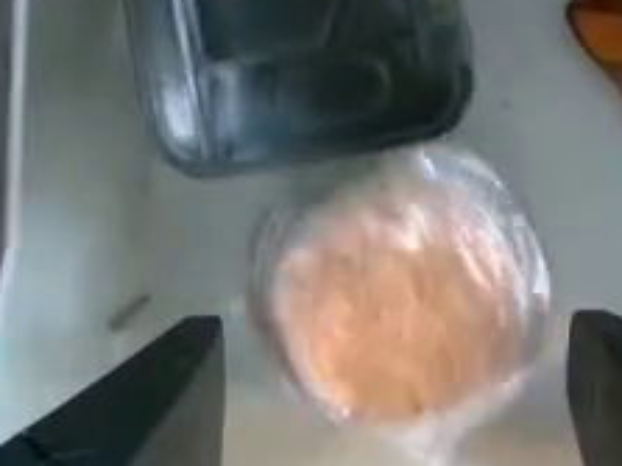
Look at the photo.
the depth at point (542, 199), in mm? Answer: 168
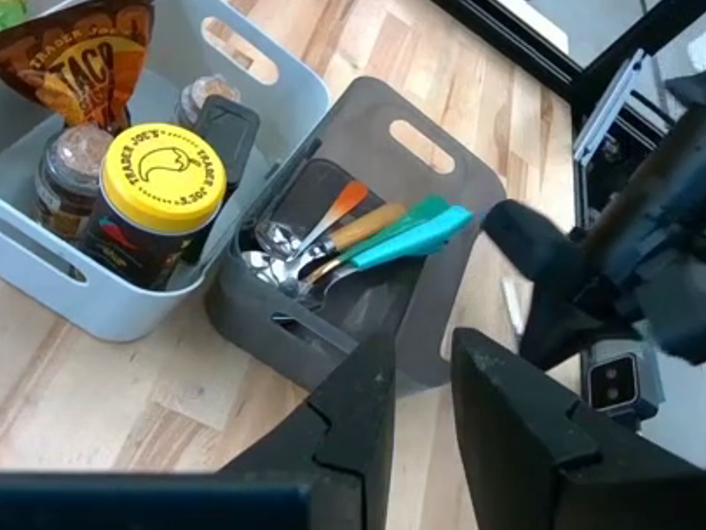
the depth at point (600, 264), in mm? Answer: 339
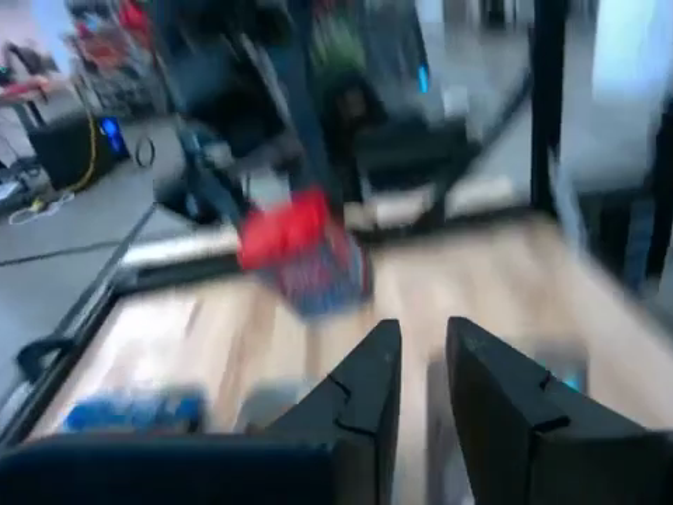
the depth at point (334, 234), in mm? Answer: 295
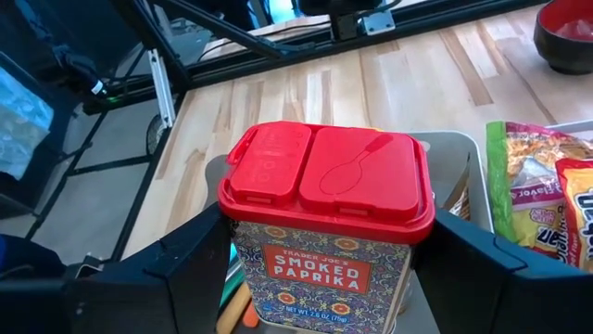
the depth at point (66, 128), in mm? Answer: 2515
